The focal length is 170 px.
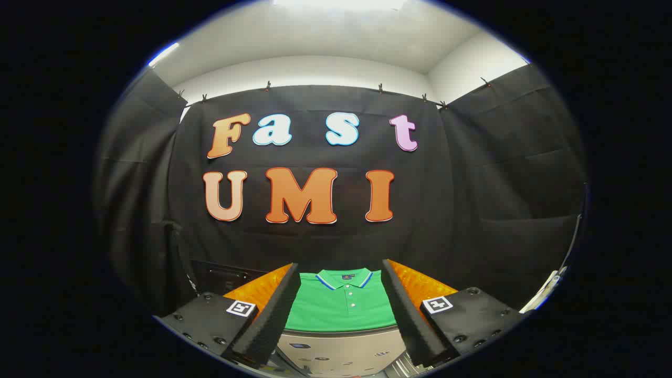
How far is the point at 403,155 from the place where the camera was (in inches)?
38.59

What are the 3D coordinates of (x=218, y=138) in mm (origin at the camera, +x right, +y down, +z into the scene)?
(-792, -396, 830)

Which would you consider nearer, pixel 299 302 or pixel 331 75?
pixel 299 302

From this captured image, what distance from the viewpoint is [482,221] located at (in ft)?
2.509

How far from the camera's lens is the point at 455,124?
37.14 inches

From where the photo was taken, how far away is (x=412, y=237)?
944 millimetres

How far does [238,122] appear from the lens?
33.98 inches

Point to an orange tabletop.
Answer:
(420, 286)

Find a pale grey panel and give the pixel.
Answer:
(341, 352)

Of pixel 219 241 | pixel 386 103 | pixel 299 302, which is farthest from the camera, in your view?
pixel 386 103

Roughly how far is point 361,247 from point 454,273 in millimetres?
785

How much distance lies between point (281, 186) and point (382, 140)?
0.663 m

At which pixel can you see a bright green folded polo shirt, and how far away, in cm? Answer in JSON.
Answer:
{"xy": [340, 307], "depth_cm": 31.0}

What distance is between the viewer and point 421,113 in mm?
1037

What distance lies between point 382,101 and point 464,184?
2.824 feet

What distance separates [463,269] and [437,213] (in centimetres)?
53.9

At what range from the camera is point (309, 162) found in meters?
0.898

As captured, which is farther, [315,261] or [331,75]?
[331,75]

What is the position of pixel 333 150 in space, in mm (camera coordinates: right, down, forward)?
(-40, -260, 922)

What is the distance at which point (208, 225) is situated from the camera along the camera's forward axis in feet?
2.583
